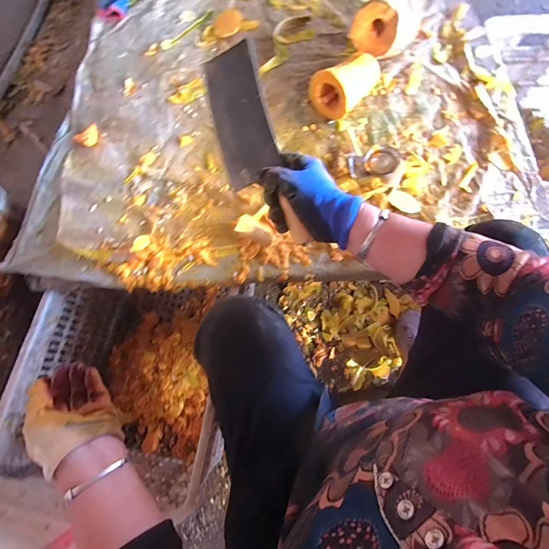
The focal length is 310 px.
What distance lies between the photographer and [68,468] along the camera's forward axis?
1.031ft

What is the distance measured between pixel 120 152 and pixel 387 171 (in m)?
0.555

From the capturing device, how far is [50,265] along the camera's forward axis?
1.856ft

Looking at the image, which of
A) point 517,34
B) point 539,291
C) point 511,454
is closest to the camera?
point 511,454

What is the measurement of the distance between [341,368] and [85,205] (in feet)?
2.303

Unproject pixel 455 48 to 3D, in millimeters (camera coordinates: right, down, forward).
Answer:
(429, -537, 726)

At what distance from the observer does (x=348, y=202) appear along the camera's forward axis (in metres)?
0.345

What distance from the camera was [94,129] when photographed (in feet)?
2.157

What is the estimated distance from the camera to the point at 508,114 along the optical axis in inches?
26.88

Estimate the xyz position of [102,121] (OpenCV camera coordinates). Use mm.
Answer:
(-374, -333, 665)

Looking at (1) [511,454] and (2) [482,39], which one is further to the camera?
(2) [482,39]

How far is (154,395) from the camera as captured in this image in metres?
0.725

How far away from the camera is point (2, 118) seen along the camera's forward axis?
3.470 feet

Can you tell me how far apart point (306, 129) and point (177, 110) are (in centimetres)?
28.9

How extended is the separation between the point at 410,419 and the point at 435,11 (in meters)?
0.988

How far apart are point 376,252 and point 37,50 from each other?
5.120 feet

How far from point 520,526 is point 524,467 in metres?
0.041

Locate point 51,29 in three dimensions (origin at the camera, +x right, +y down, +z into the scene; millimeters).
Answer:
(-873, -961, 1200)

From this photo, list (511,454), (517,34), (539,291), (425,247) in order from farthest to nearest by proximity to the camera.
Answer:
1. (517,34)
2. (425,247)
3. (539,291)
4. (511,454)

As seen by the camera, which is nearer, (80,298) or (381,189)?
(381,189)

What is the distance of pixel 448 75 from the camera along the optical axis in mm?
711

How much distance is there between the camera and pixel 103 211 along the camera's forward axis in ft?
1.985

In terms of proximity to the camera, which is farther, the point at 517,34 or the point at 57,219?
the point at 517,34
